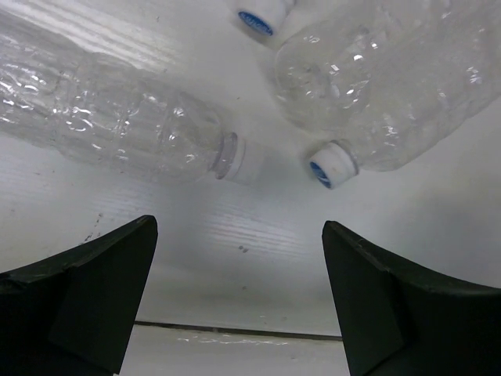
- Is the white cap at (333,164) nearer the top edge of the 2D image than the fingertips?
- Yes
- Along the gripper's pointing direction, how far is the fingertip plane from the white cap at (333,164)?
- 93 mm
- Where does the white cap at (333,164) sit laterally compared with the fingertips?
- Right: 72 mm
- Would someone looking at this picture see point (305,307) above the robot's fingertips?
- No
